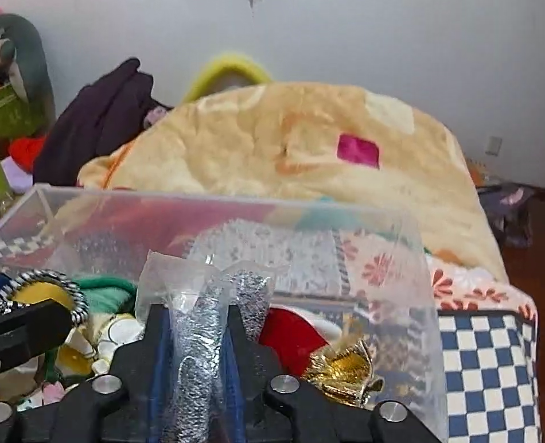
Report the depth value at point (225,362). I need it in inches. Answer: 3.8 in.
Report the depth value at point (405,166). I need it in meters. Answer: 0.645 m.
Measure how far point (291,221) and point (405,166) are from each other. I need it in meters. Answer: 0.515 m.
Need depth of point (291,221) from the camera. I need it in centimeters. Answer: 20.6 cm.
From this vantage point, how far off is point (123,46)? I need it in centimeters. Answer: 133.7 cm.
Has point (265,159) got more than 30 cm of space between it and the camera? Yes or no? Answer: Yes.
